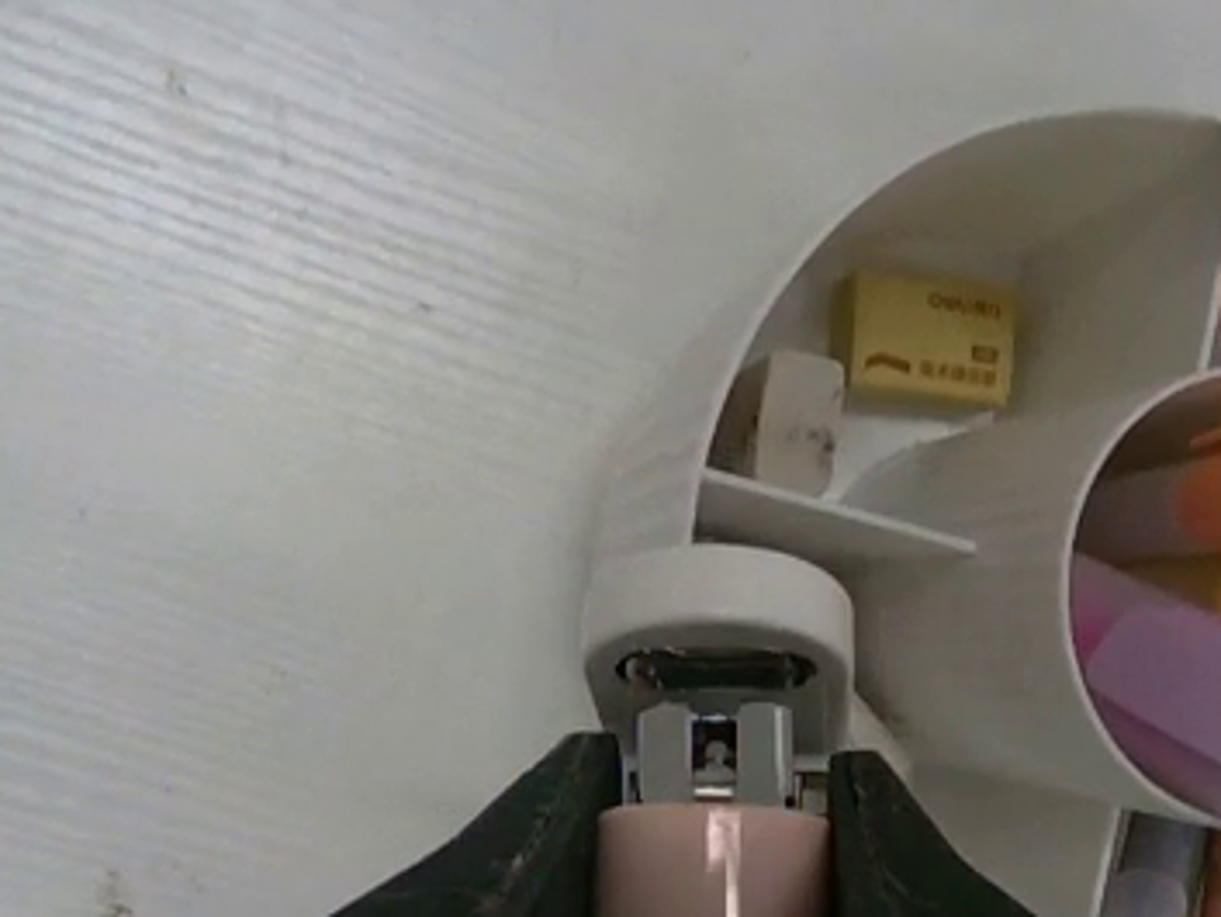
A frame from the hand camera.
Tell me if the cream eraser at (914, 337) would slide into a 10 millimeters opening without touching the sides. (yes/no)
no

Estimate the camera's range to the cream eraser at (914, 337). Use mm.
249 millimeters

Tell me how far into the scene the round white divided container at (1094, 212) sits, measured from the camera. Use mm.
228 millimeters

